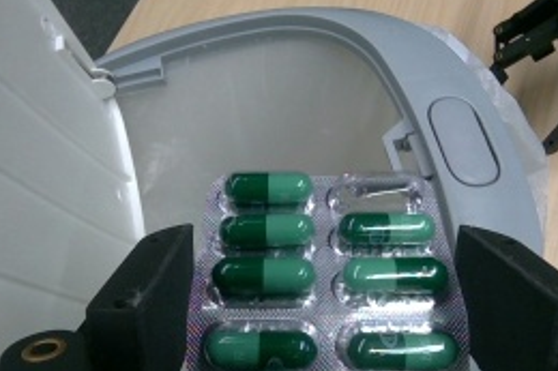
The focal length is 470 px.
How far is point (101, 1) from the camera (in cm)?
153.5
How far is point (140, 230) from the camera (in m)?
0.223
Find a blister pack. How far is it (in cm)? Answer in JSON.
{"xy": [329, 352], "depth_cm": 8.4}
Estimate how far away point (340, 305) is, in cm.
8.8
